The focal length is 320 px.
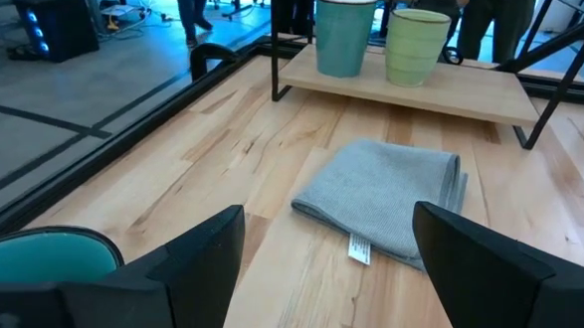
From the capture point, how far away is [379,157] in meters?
0.399

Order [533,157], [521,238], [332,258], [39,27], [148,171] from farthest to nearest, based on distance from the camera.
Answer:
[39,27], [533,157], [148,171], [521,238], [332,258]

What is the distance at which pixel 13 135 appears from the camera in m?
1.945

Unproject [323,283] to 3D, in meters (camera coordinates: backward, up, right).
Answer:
(-0.281, -0.105, 0.028)

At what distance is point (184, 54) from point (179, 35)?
621mm

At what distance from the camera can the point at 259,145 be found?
0.451 metres

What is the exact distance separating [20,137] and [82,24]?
1558mm

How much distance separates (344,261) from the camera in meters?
0.300

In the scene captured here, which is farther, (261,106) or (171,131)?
(261,106)

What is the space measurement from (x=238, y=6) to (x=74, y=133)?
3.261 m

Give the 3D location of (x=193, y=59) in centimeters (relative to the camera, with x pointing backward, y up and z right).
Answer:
(-66.1, 21.5, -20.2)

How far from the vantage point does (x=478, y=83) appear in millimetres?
545

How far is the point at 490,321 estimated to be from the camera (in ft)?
0.228

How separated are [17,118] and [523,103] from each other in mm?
2693

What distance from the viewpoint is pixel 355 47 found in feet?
1.658

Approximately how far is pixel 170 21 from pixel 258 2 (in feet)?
4.512

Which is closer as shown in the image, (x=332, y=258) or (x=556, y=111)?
(x=332, y=258)

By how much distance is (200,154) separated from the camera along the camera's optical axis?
1.405 ft

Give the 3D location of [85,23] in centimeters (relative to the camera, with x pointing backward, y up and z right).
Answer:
(-298.2, 130.5, -191.8)

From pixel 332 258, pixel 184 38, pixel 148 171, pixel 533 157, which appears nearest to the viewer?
pixel 332 258

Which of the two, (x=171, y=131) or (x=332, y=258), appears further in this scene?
(x=171, y=131)

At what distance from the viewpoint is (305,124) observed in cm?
50.1

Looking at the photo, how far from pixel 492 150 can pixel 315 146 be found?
0.849 feet
